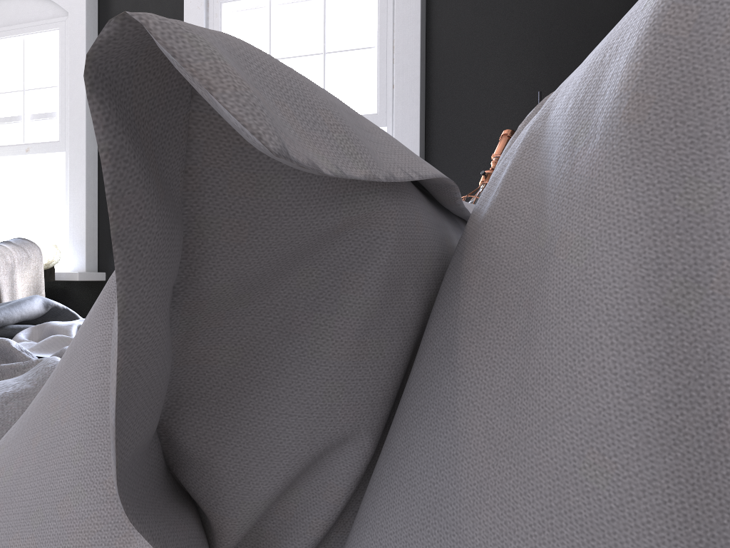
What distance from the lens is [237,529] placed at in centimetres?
34

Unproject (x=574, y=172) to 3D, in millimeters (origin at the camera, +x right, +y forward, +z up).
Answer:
(90, 271, 49)

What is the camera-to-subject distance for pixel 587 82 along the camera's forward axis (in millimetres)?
288

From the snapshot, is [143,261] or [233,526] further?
[233,526]

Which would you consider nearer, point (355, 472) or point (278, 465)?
point (278, 465)

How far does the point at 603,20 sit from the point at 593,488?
4278 mm

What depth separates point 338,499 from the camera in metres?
0.36

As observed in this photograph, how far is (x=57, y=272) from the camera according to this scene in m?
5.00

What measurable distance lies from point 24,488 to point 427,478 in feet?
0.93

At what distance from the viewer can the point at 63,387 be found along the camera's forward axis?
442 mm

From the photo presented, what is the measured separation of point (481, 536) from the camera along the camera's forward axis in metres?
0.27

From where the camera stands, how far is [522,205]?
1.04 ft

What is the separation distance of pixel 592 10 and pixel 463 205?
161 inches

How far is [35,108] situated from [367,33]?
2986 millimetres

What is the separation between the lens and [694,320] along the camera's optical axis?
0.22m

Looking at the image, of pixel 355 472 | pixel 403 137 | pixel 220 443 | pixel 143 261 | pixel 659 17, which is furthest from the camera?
pixel 403 137

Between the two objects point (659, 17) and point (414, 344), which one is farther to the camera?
point (414, 344)

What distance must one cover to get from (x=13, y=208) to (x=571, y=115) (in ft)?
20.1

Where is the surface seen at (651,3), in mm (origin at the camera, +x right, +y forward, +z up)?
(114, 251, 113)

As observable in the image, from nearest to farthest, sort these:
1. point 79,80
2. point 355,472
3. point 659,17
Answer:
point 659,17 < point 355,472 < point 79,80

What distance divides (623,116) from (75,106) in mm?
5631

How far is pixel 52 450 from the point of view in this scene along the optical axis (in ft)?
1.37

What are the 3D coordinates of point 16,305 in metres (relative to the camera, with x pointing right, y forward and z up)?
(-1.07, 1.94, -0.06)
